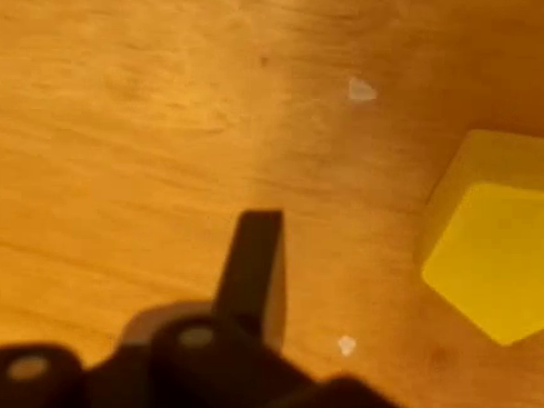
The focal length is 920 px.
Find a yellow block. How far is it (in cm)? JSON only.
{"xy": [507, 254], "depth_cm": 19.9}
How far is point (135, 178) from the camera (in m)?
0.24
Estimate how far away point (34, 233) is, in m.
0.25
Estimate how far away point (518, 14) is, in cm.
21.8
